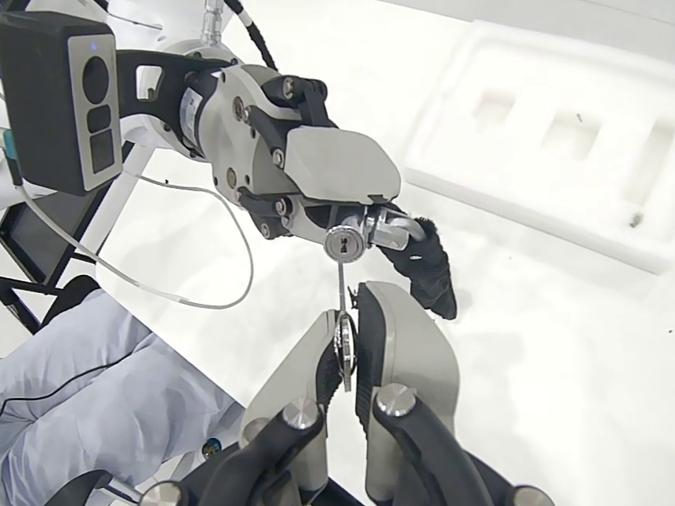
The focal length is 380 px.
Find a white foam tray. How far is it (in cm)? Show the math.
Location: (575, 138)
Endpoints: (538, 229), (606, 46)
Span in pixels = √((606 - 538)² + (229 - 46)²) = 195 px
Actual span ≈ 21.8 cm
Depth = focal length × actual span / span in pixels = 380 × 21.8 / 195 = 42.5 cm
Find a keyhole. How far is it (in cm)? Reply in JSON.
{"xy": [344, 244], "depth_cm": 16.4}
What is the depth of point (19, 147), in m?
0.161
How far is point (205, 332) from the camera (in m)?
0.548
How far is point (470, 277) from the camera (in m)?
0.446
